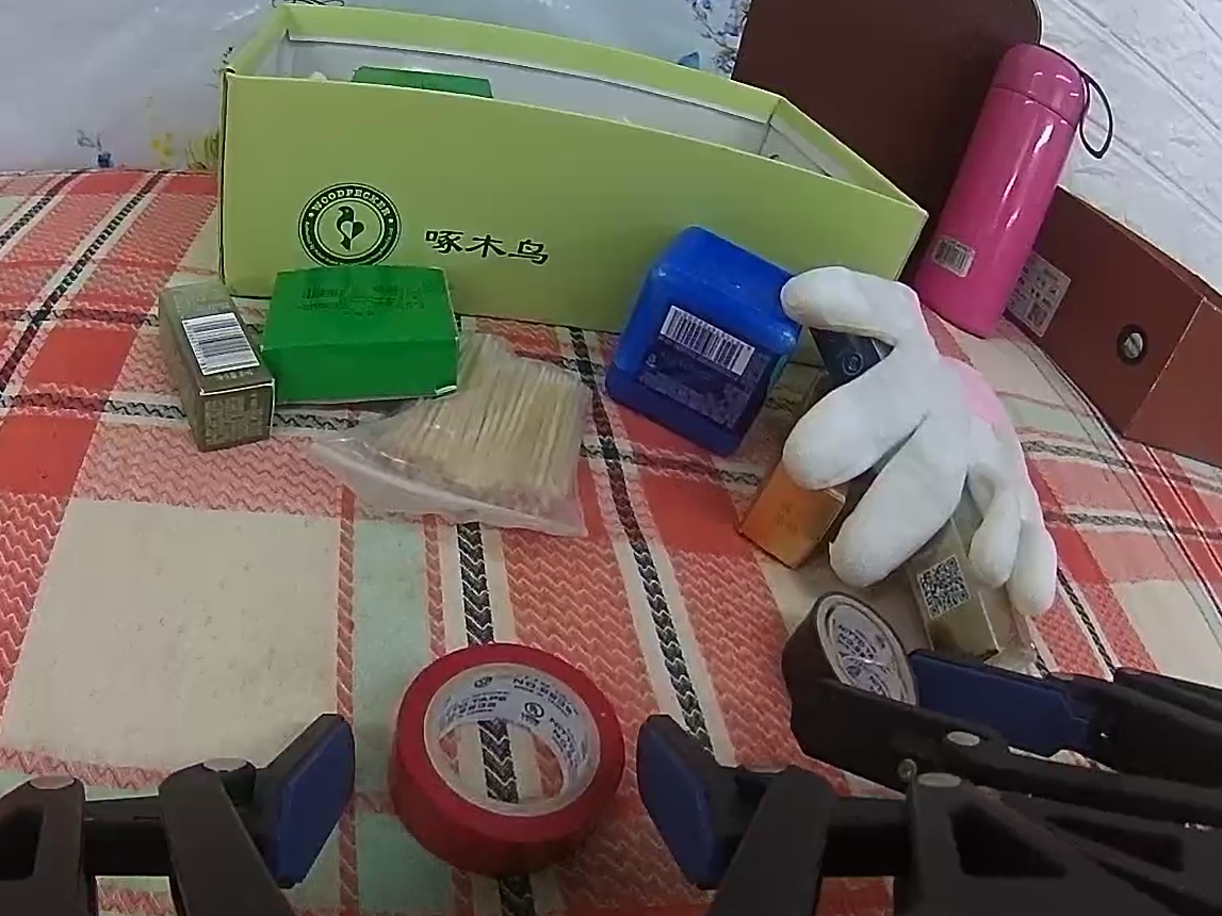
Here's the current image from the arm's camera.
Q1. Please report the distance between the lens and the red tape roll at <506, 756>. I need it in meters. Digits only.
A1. 0.169

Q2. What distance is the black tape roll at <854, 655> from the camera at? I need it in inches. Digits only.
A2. 7.3

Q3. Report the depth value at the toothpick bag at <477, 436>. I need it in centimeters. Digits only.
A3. 23.0

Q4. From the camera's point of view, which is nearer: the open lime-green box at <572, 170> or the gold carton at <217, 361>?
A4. gold carton

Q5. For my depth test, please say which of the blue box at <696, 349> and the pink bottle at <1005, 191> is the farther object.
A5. pink bottle

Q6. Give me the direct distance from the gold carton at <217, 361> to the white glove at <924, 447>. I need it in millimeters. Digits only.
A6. 214

